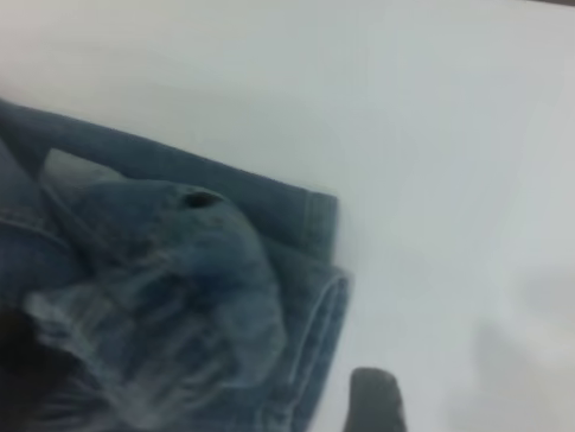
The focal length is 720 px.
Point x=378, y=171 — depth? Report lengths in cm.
42.1 cm.
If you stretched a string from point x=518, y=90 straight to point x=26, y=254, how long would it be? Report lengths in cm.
29.2 cm.
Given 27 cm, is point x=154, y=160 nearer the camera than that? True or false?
False.
